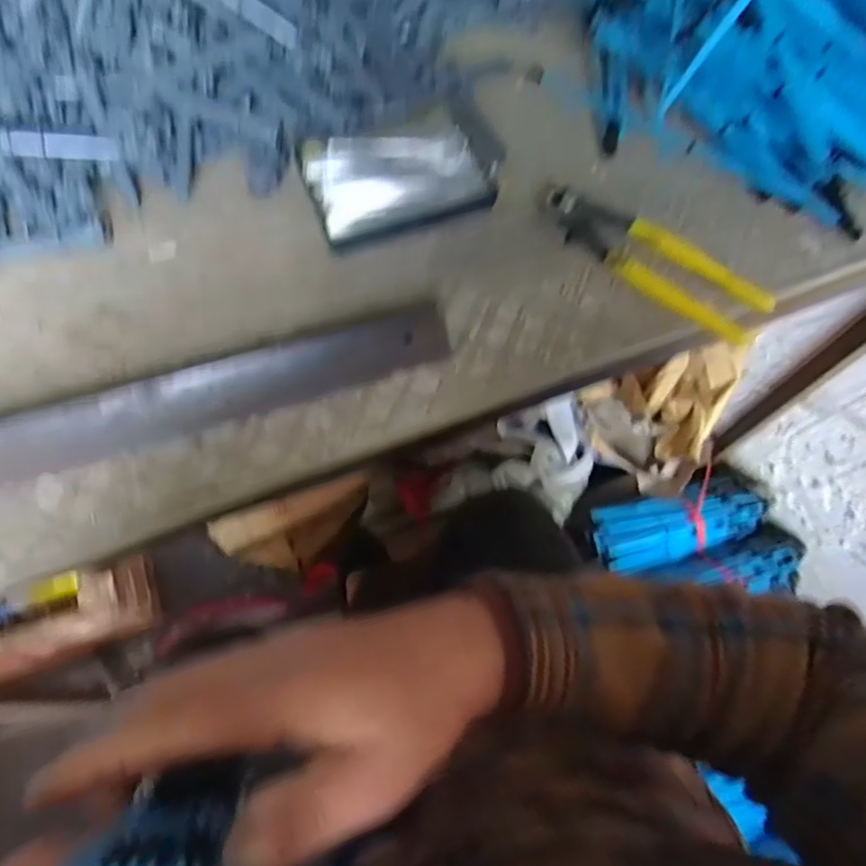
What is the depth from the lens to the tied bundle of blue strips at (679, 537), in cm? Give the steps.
Edges: (594, 545), (767, 506)
Physical size parallel to the image plane ≈ 28.1 cm
Apparent size = √((767 - 594)² + (545 - 506)²) = 177 px
Focal length ≈ 590 px
Distance from the camera = focal length · physical size / apparent size = 590 · 28.1 / 177 = 93.7 cm
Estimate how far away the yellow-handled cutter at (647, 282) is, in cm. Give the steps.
Edges: (547, 188), (768, 314)
Physical size parallel to the image plane ≈ 17.5 cm
Apparent size = √((768 - 547)² + (314 - 188)²) = 254 px
Distance from the camera = focal length · physical size / apparent size = 590 · 17.5 / 254 = 40.6 cm
